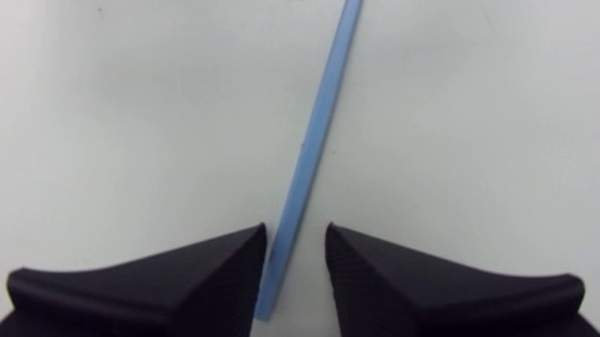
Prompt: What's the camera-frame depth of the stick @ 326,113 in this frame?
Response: 10.9 cm

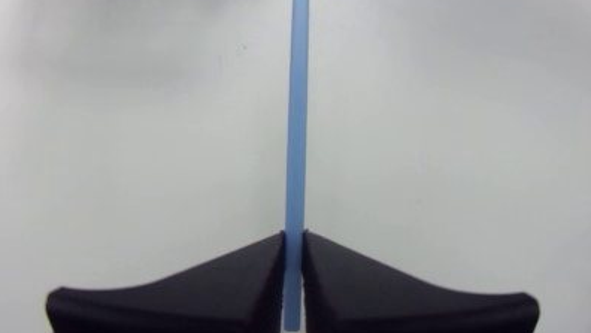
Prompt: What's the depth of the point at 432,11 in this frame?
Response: 16.5 cm

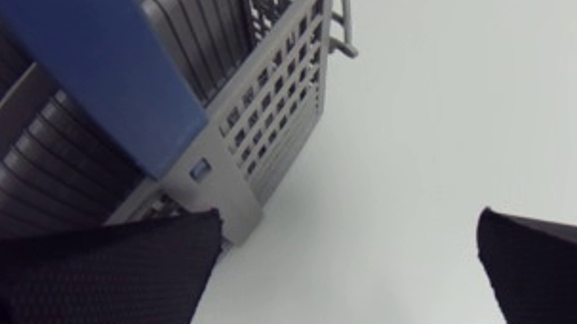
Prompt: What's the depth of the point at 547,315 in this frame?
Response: 7.5 cm

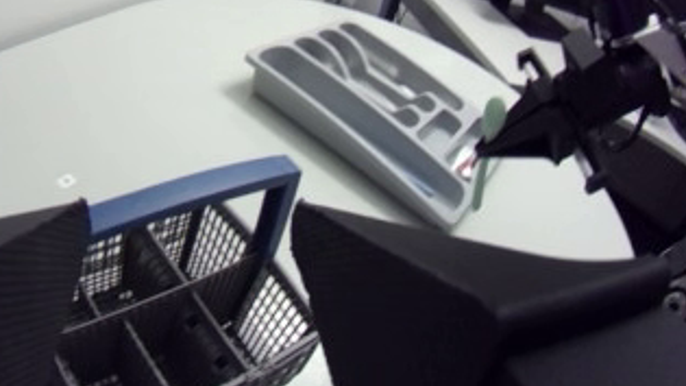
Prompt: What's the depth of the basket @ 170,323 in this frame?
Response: 32.6 cm

